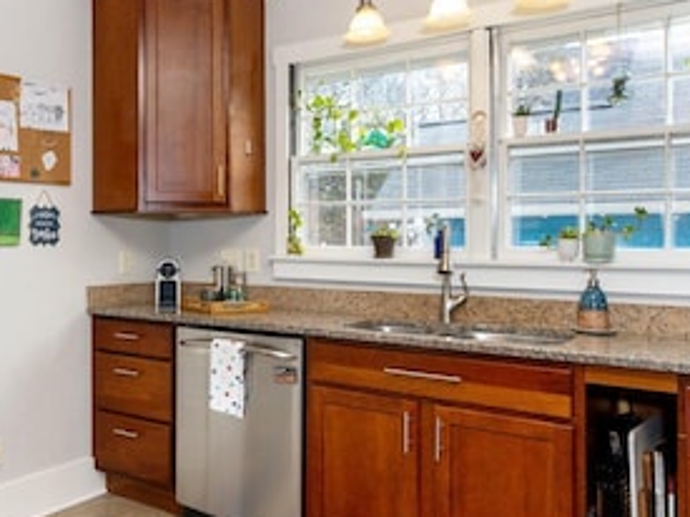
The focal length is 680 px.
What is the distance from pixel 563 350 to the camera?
220 centimetres

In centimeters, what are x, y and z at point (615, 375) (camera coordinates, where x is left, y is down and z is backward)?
(-75, 33, -213)

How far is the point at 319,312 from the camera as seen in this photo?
3.24 metres

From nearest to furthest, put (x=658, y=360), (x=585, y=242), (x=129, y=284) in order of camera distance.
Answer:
(x=658, y=360), (x=585, y=242), (x=129, y=284)

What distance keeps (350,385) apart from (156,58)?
5.66 feet

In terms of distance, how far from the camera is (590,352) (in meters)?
2.16

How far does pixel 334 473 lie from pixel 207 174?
1.44 meters

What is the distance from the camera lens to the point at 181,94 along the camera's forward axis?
3087 millimetres

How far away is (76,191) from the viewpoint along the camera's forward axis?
312 cm

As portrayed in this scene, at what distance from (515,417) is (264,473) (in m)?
1.00

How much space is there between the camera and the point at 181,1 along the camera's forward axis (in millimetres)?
3071

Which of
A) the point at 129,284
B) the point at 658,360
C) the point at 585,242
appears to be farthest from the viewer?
the point at 129,284

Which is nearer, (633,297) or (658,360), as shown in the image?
(658,360)

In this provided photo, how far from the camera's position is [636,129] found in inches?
107

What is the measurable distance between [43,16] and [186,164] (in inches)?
37.3

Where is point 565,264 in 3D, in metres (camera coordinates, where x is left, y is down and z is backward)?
(-0.79, 0.02, -2.75)

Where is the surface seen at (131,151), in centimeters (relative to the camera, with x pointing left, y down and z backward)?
(101, -50, -306)

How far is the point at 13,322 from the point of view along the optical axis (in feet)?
9.20

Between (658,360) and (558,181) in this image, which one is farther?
(558,181)

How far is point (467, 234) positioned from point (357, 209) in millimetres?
569

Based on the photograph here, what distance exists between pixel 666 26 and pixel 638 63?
0.15 m

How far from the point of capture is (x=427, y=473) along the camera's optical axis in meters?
2.37
